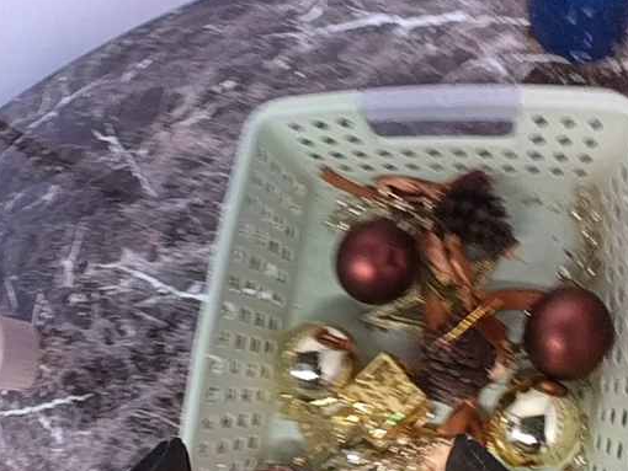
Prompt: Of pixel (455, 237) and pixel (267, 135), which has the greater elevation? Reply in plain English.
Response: It's pixel (267, 135).

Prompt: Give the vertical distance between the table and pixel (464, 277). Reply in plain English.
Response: It's 2.0 cm up.

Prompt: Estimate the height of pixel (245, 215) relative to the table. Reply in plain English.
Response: It's 7.4 cm up.

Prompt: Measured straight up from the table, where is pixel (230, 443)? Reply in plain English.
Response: Its height is 4.8 cm.

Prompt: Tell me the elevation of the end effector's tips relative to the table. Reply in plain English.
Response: The drop is 15.3 cm.

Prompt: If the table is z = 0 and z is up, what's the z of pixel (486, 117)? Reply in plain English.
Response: It's 7.2 cm up.

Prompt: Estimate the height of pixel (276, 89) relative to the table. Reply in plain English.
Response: Its height is 0.0 cm.

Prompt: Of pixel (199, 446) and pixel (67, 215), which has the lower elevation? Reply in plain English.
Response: Pixel (67, 215) is lower.

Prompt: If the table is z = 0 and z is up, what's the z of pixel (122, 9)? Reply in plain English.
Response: Its height is 2.3 cm.

